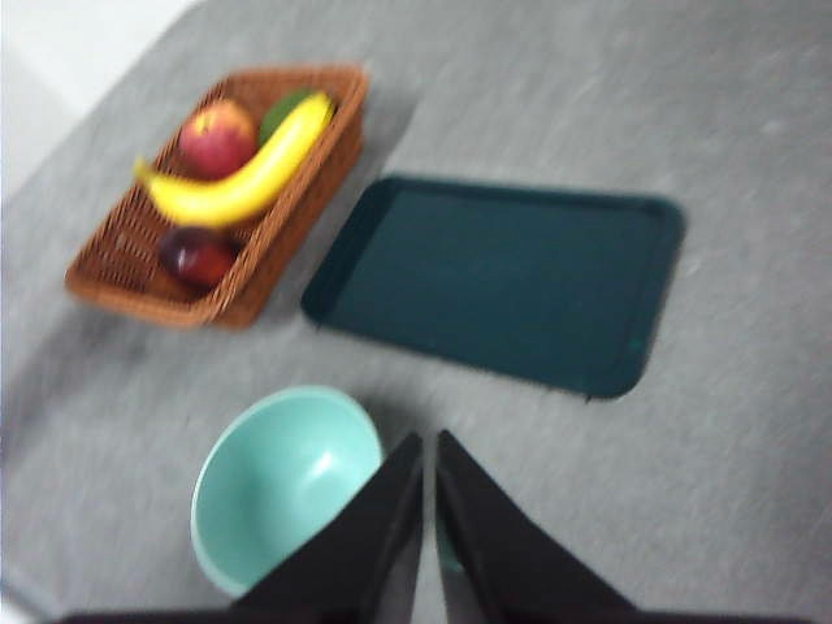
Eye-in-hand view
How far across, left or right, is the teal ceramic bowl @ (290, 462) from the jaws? left by 9.2 centimetres
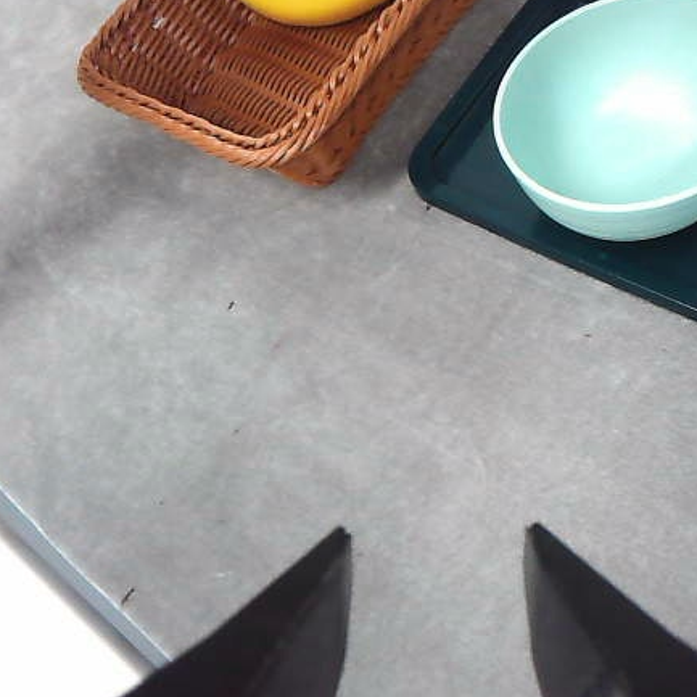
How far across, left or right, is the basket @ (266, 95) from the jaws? left by 10.6 centimetres
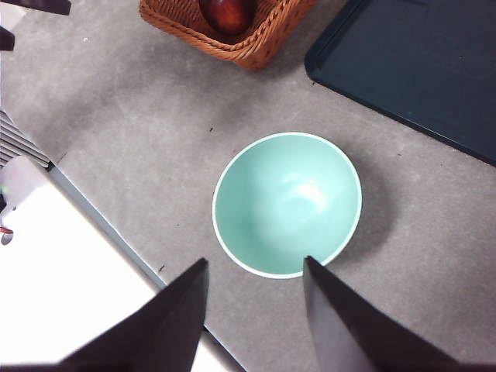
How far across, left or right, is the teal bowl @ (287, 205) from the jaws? right by 3.1 centimetres
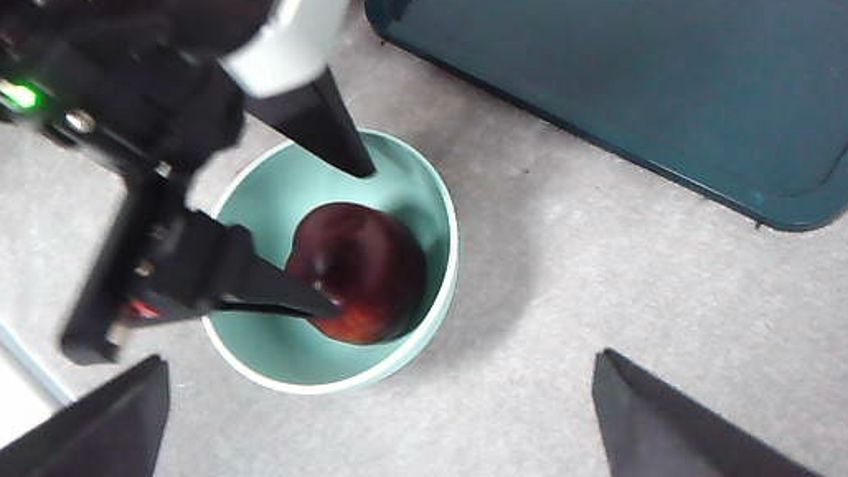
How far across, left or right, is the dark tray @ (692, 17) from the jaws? right by 15.3 centimetres
